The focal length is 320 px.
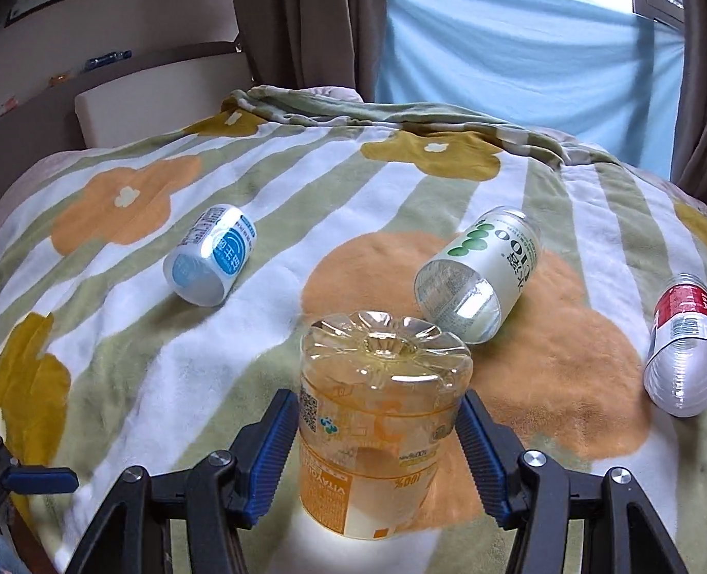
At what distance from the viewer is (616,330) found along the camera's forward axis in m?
0.18

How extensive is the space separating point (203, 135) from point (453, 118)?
559 millimetres

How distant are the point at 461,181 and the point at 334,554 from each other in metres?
0.43

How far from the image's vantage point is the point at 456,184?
15.58 inches

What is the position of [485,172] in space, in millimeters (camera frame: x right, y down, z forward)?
(194, -177, 426)

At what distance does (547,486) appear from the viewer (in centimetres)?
5.4

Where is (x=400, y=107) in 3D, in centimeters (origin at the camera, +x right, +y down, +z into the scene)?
(10.3, -42.9, 65.6)

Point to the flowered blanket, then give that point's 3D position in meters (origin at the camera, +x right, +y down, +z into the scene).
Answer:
(179, 356), at (-0.119, 0.044, 0.188)

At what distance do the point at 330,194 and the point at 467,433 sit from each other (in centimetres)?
35.2

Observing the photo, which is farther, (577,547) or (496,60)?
(496,60)

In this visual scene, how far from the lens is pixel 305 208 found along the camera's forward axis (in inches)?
14.56

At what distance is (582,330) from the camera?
183 mm

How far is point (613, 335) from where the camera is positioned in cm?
17.5

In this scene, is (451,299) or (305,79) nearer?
(451,299)

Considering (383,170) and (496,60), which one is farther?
(496,60)

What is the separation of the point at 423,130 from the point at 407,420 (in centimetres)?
64.0

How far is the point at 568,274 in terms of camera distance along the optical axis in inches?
9.44

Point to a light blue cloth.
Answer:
[518,53]

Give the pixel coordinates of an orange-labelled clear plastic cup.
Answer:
[374,423]

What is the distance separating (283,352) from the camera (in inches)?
7.74
